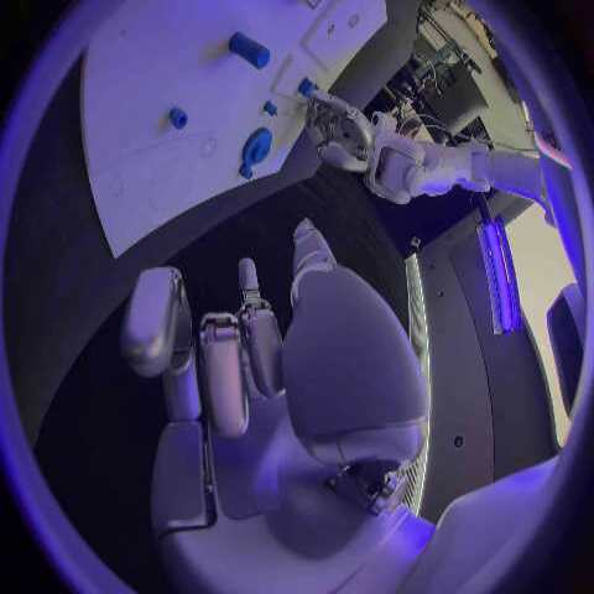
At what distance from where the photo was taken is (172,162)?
13.6 cm

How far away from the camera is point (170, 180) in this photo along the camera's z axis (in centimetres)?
15.1

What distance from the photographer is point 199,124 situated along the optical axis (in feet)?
0.415

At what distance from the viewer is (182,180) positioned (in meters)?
0.169

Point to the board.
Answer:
[150, 187]
